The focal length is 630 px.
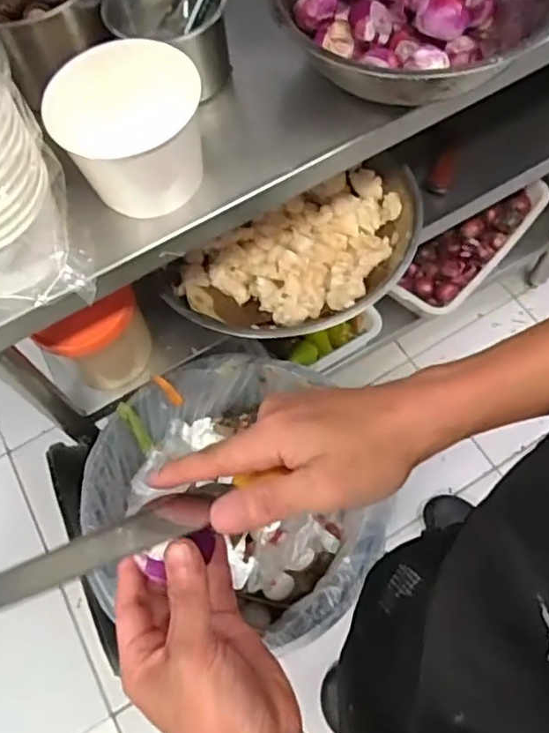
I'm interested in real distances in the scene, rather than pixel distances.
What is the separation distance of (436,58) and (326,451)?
434 mm

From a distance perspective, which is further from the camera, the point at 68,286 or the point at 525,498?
the point at 68,286

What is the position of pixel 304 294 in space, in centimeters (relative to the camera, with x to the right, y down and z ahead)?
(4.1, -10.1, 87.3)

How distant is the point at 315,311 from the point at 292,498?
57.0 centimetres

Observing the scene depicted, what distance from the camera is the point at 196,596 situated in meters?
0.336

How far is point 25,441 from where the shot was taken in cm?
139.5

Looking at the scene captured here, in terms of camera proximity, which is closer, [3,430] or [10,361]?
[10,361]

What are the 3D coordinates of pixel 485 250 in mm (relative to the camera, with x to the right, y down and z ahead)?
(415, -227, 1231)

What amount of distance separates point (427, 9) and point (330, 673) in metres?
1.086

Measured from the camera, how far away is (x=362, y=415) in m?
0.339

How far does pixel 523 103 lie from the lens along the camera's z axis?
1.038 meters

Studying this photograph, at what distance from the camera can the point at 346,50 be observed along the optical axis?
0.617 m

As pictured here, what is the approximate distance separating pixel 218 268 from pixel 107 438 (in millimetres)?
283

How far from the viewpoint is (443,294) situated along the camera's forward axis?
4.015 ft

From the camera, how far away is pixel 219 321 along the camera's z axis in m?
0.816

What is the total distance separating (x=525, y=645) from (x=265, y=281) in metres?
0.676

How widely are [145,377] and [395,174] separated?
1.500ft

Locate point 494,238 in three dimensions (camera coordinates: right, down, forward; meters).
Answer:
(0.430, -0.250, 1.225)

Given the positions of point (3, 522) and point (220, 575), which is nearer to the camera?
point (220, 575)

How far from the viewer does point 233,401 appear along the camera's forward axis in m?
0.959

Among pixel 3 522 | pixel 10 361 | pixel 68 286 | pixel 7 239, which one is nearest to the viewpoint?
pixel 7 239

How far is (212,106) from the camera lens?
0.666 m

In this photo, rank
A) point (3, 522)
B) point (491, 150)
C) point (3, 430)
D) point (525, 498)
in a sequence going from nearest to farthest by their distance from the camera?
point (525, 498)
point (491, 150)
point (3, 430)
point (3, 522)
